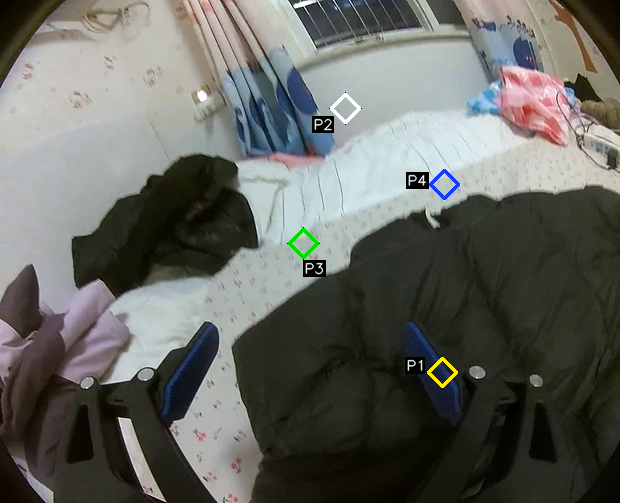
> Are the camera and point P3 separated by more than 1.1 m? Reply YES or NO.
NO
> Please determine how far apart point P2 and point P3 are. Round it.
Approximately 0.70 m
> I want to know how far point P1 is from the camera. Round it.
Approximately 0.07 m
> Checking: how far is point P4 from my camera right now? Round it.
Approximately 0.43 m
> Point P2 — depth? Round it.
Approximately 0.82 m
